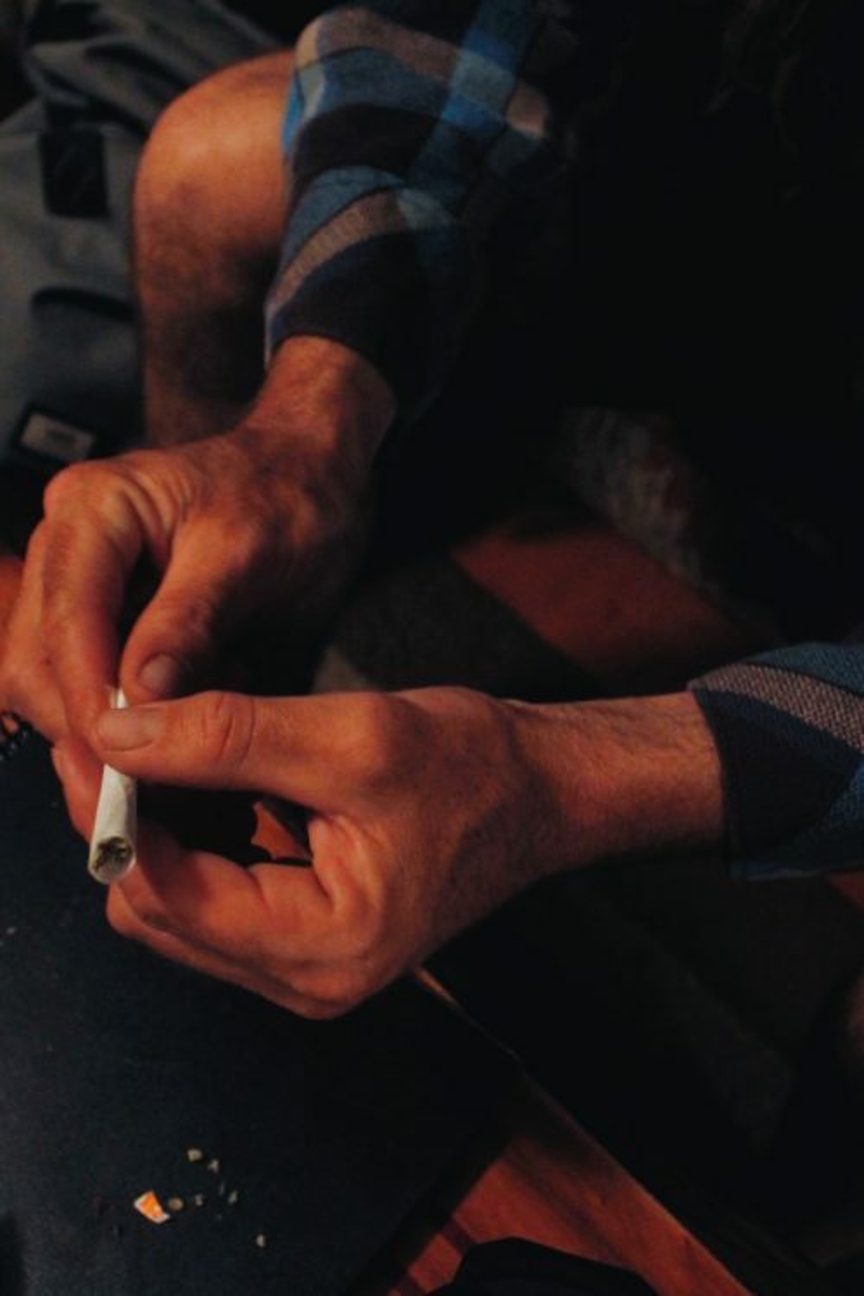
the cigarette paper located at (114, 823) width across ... 0.010 metres
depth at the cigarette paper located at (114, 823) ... 0.487 metres
